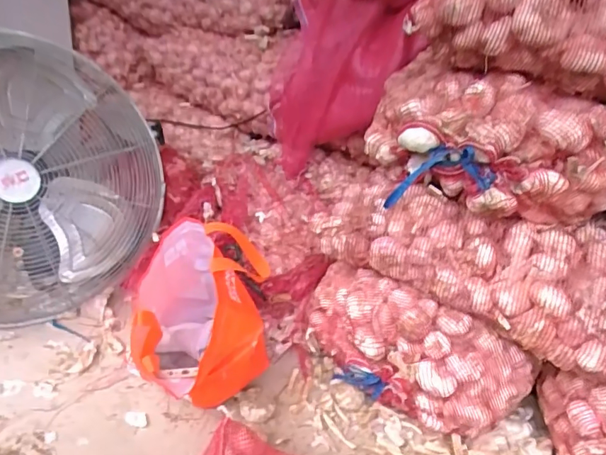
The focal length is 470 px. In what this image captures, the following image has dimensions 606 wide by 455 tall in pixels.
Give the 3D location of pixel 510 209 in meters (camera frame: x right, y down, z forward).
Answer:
(0.296, -0.026, 0.687)

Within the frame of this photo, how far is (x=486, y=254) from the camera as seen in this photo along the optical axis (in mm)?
685

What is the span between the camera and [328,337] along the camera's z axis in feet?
2.73

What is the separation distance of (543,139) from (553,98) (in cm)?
9.4

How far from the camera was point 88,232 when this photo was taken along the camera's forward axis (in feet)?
3.07

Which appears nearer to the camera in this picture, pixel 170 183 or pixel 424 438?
pixel 424 438

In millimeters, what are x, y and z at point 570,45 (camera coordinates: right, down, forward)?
(330, -225, 598)

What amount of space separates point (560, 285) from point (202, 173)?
783mm

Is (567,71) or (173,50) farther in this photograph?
(173,50)

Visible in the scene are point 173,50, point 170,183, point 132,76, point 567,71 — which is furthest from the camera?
point 132,76

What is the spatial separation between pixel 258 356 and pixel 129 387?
0.24 metres

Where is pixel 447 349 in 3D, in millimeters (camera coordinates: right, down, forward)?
(218, 184, 722)

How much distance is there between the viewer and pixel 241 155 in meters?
1.18

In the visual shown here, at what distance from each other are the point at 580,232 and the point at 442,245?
0.640ft

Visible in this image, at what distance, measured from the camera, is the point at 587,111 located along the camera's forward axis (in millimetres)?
638

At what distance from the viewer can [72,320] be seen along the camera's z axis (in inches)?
37.32

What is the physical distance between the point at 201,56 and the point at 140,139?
30.4 cm

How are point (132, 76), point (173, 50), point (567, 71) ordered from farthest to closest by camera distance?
point (132, 76) > point (173, 50) > point (567, 71)

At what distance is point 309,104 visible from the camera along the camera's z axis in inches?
42.76

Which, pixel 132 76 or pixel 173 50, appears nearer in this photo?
pixel 173 50

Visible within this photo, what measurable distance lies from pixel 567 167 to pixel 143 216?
0.76 meters

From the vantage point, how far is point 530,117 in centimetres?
64.2

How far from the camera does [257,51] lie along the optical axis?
116.0 centimetres
